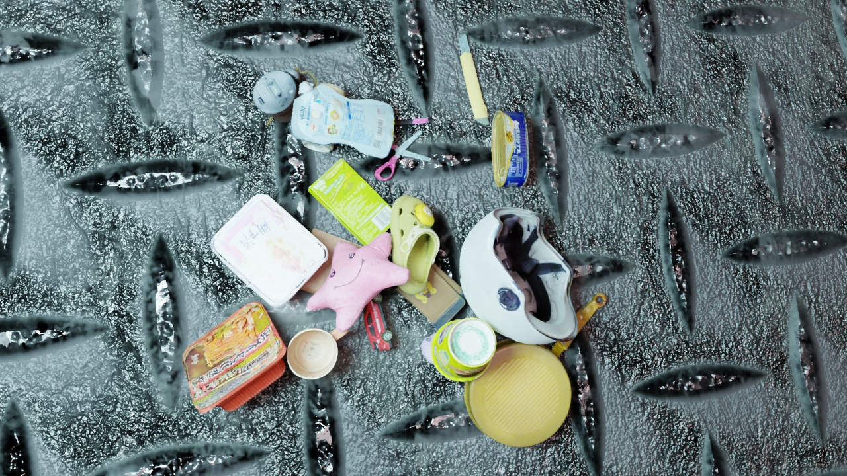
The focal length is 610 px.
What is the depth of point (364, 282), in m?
1.015
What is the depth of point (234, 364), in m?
0.971
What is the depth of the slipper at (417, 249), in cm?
108.6
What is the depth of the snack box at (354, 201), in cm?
112.3
